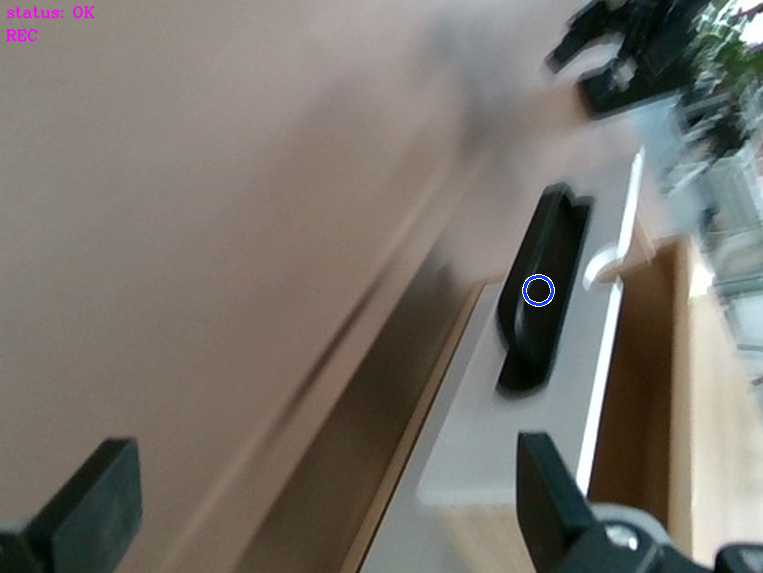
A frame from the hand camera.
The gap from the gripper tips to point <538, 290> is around 21.8 cm.
